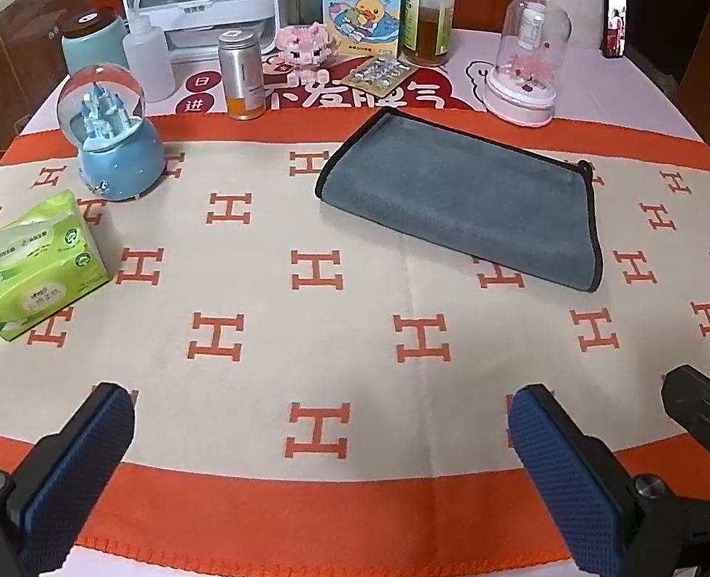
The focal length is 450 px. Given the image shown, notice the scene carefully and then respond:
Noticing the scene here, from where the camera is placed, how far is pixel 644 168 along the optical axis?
0.529 m

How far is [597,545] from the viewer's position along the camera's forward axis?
69mm

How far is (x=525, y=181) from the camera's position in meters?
0.480

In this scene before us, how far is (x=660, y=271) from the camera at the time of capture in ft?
1.400

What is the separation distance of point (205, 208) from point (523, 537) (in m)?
0.427

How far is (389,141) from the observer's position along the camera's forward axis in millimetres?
503

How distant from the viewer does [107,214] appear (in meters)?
0.439

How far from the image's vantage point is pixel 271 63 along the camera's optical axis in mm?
626

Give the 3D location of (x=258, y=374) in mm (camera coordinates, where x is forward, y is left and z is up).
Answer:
(351, 77, -70)

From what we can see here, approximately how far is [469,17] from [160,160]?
65.6 centimetres

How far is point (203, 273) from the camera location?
1.319 ft

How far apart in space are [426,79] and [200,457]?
578 millimetres

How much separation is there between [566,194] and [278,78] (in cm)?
42.9

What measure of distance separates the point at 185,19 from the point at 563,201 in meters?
0.578

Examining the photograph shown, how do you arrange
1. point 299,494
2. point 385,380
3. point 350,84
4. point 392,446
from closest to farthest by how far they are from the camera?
point 299,494
point 392,446
point 385,380
point 350,84

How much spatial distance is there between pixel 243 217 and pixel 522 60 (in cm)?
40.4

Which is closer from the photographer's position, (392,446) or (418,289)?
(392,446)

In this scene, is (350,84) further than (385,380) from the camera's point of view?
Yes

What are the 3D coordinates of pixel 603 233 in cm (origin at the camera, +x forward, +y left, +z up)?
(45.3, -28.4, 5.7)

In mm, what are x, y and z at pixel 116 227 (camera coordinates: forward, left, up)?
(430, 254, 63)

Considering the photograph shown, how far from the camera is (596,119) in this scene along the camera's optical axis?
58.5 centimetres

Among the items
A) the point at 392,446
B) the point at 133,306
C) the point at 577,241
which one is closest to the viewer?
the point at 392,446

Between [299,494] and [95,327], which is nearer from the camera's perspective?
[299,494]
